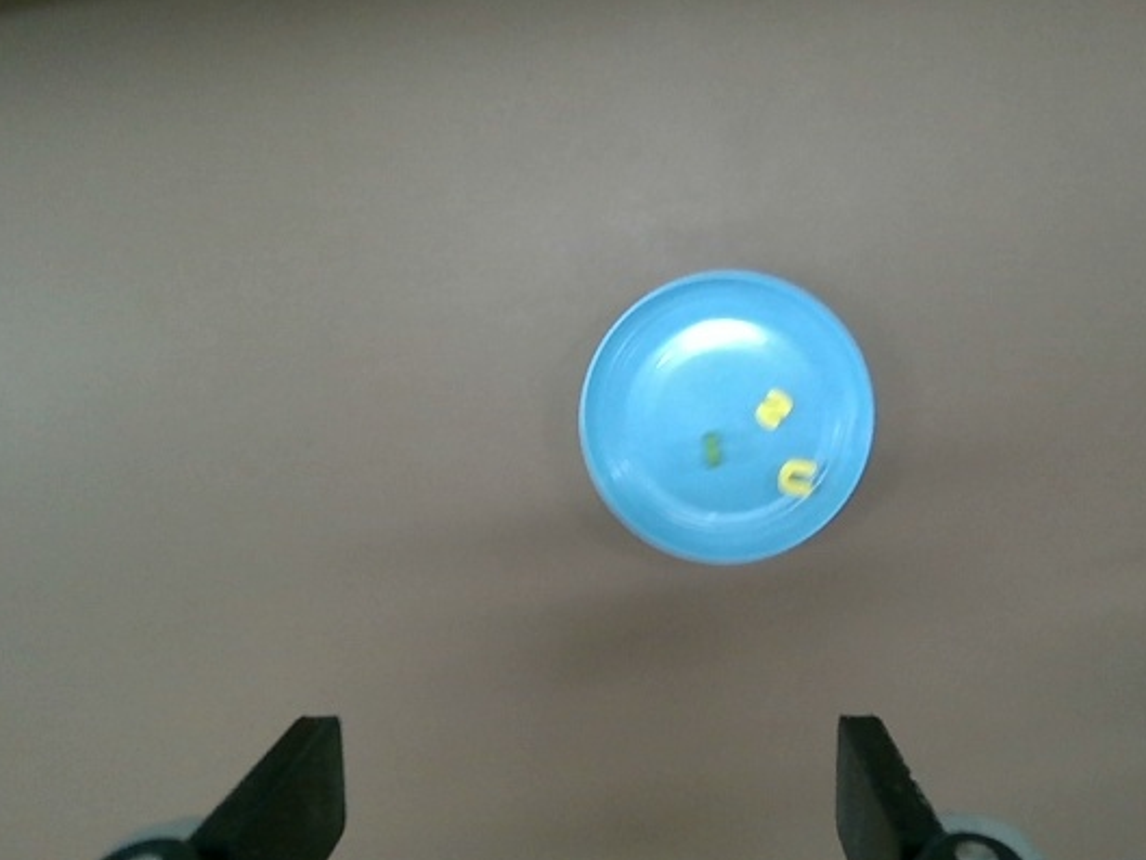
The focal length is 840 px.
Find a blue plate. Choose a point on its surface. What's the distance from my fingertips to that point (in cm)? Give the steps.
Where the fingertips would meet: at (593, 734), depth ≈ 16.4 cm
Blue plate: at (728, 401), depth ≈ 58.8 cm
Ahead = object depth - fingertip depth = 58.8 - 16.4 = 42.4 cm
Right of the fingertips ≈ 6.8 cm
Down from the fingertips ≈ -7.3 cm
Distance = sqrt(ahead^2 + right^2 + down^2) = sqrt(42.4^2 + 6.8^2 + (-7.3)^2) = 43.6 cm
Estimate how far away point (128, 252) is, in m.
0.597
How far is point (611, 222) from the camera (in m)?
0.584
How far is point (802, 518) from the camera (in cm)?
58.0
